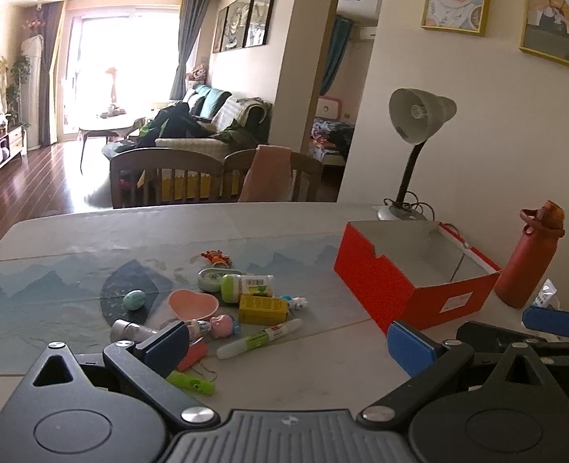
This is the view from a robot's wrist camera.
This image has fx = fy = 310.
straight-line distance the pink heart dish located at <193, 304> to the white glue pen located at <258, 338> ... 10.9cm.
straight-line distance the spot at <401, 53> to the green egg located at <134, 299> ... 123.7cm.
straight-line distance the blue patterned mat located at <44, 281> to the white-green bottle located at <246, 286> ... 36.2cm.
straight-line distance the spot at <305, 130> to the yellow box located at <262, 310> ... 211.4cm.
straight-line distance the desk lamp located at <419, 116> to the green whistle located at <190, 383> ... 70.1cm.
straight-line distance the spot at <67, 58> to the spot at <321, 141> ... 386.3cm.
